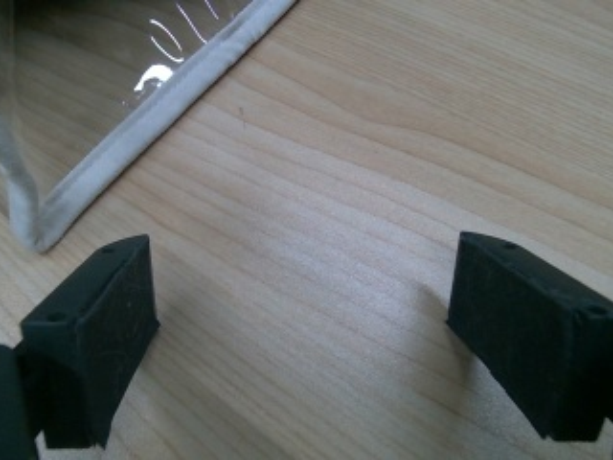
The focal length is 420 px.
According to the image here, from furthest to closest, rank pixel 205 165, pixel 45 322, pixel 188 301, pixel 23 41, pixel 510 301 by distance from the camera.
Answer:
pixel 23 41 > pixel 205 165 > pixel 188 301 > pixel 510 301 > pixel 45 322

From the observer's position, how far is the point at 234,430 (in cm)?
9.8

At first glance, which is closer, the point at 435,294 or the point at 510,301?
the point at 510,301

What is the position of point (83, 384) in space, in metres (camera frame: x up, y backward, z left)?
(-0.023, -0.058, 0.033)

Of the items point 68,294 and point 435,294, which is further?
point 435,294

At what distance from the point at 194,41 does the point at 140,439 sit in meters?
0.138

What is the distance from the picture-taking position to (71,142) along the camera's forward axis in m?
0.132

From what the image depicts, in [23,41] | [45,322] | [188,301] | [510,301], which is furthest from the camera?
[23,41]

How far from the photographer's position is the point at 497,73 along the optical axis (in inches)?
6.31

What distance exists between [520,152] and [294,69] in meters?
0.083

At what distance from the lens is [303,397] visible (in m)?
0.103

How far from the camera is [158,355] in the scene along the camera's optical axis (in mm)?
104

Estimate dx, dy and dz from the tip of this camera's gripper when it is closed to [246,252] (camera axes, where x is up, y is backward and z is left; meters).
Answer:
(0.000, -0.007, 0.016)

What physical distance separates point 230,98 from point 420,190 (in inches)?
2.85

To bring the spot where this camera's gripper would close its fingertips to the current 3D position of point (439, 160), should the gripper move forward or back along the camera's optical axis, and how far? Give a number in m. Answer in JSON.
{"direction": "forward", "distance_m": 0.027}

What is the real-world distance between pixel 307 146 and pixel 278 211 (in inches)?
1.05

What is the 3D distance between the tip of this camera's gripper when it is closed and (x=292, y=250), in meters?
0.009

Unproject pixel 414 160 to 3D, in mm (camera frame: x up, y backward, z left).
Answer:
(23, -139, -35)

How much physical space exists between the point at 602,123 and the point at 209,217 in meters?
0.137

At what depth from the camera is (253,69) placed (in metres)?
0.154

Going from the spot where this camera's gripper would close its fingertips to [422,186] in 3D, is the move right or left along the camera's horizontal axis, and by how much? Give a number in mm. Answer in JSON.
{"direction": "right", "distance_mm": 37}

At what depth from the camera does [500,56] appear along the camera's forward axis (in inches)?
6.49

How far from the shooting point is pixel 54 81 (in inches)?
5.71

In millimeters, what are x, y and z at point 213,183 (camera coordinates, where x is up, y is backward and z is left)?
(15, -130, 30)

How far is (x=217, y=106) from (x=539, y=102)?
11.4 cm

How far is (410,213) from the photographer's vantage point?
0.426ft
